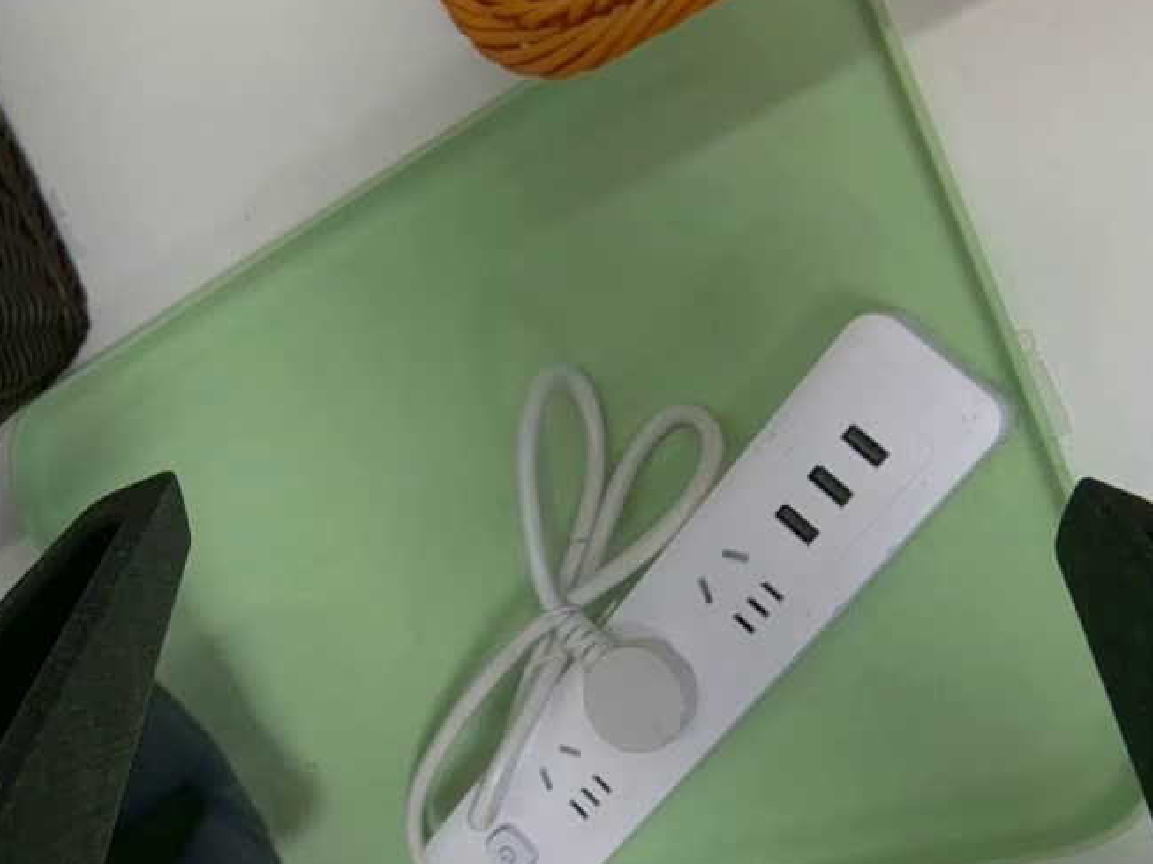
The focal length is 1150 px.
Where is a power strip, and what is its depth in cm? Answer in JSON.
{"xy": [883, 430], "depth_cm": 30.1}
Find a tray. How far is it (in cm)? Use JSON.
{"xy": [687, 204], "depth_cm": 34.5}
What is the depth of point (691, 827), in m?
0.38
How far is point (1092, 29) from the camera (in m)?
0.29
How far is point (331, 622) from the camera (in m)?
0.44
